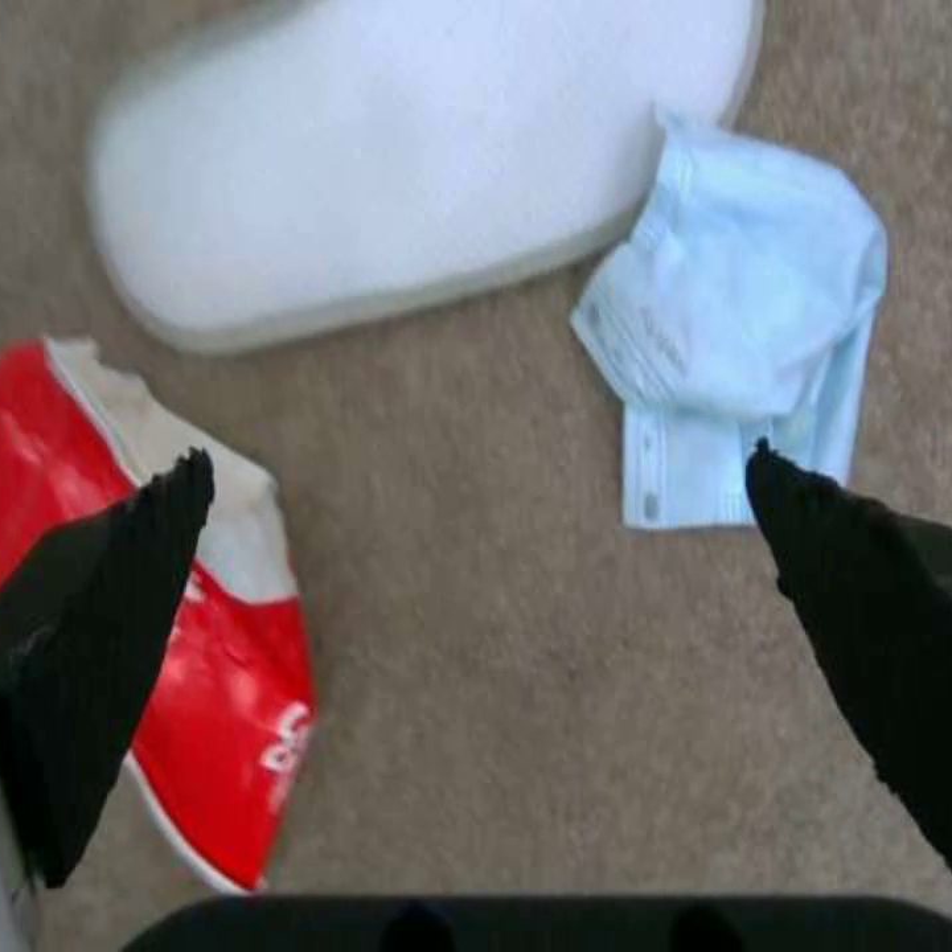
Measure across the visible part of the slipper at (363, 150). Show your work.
Physical size: about 26.7 cm
Endpoints: (89, 215), (753, 58)
Apparent size = sqrt((753 - 89)^2 + (215 - 58)^2) = 682 px
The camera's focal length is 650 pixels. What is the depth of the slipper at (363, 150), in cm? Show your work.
Depth = focal length * physical size / apparent size = 650 * 26.7 / 682 = 25.4 cm
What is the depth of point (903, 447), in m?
0.244
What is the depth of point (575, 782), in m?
0.240
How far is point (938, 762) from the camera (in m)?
0.082
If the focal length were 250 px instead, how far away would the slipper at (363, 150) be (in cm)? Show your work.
Depth = focal length * physical size / apparent size = 250 * 26.7 / 682 = 9.8 cm
